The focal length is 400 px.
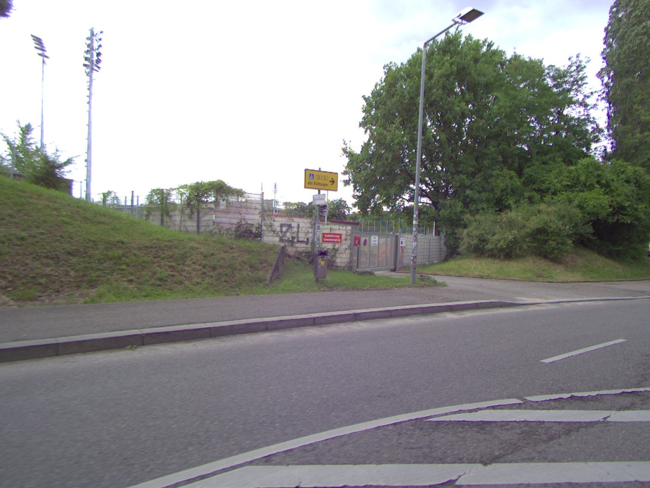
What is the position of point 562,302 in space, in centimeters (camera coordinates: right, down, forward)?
(706, 167, 1226)

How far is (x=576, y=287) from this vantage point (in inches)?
645

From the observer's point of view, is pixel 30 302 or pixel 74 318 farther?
pixel 30 302

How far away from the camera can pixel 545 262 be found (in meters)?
21.2

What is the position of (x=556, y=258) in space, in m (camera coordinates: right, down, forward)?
(12.22, 0.75, 21.83)

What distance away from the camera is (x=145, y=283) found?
9950 mm

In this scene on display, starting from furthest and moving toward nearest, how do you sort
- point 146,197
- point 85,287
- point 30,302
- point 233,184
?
point 146,197 > point 233,184 > point 85,287 > point 30,302

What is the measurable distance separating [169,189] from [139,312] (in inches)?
381

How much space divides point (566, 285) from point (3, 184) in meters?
20.5

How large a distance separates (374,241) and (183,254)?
11.3m

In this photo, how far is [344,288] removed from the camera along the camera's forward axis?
1180cm

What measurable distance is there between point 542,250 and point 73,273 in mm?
21751

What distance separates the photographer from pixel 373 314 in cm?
861

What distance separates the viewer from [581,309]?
1087 cm

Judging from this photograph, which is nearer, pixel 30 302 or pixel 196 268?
pixel 30 302

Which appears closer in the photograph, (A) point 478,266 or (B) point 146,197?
(B) point 146,197

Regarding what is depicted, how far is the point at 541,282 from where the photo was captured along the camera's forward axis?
1736 centimetres

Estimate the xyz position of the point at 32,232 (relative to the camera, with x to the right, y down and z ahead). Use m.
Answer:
(-7.60, -0.28, 10.02)

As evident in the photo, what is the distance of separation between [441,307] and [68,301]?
8343 mm

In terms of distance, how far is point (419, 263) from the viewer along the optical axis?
23.6 m

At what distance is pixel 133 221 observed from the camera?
12741 millimetres

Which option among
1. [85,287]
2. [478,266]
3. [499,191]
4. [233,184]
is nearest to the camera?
[85,287]

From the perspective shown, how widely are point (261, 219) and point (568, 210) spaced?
16.9m
